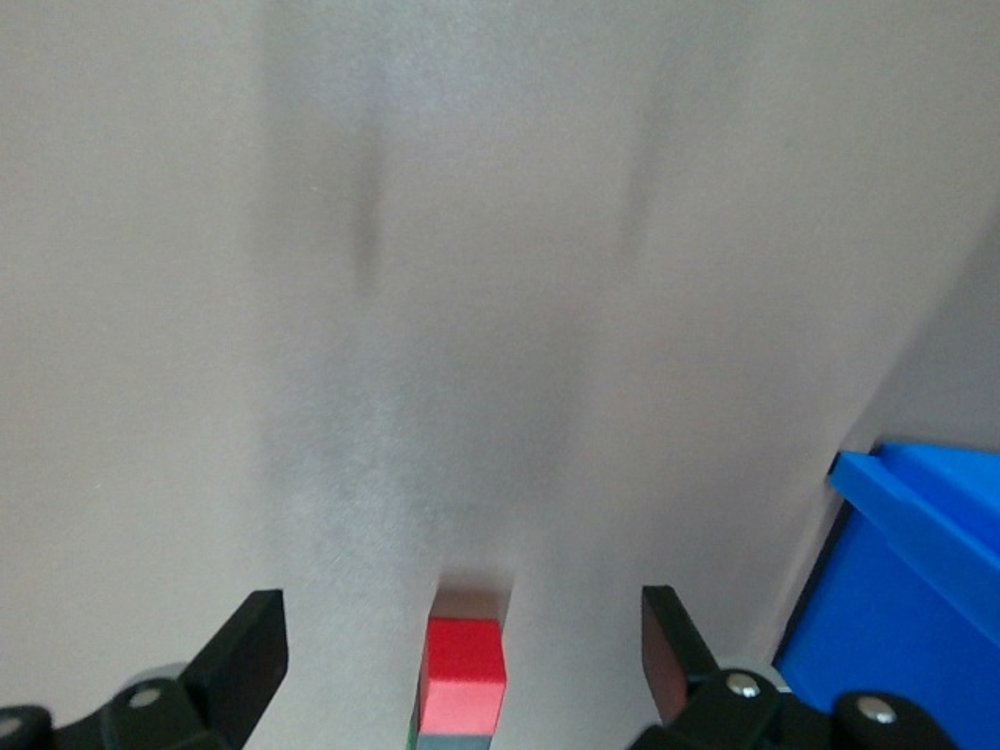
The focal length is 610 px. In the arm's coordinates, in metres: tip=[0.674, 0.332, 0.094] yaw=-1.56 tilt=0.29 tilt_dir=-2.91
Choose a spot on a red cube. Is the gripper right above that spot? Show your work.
Red cube: pixel (466, 674)
Spot straight below the gripper: (458, 428)
Gap right in the image ≈ -0.002 m
Gap up in the image ≈ -0.104 m
Image right, in the arm's axes = (cos(yaw), sin(yaw)) = (cos(-1.56), sin(-1.56)) = (0.011, -1.000)
Image up, in the arm's axes = (-sin(yaw), cos(yaw)) = (1.000, 0.011)
Move = gap right * image right + gap up * image up = -0.002 * (0.011, -1.000) + (-0.104) * (1.000, 0.011) = (-0.104, 0.001) m
New position = tip + move = (0.674, 0.332) + (-0.104, 0.001) = (0.570, 0.333) m
Length of the move = sqrt((-0.104)^2 + 0.001^2) = 0.104 m
Lined up (within 0.02 m)? 0.104 >= 0.02, so no
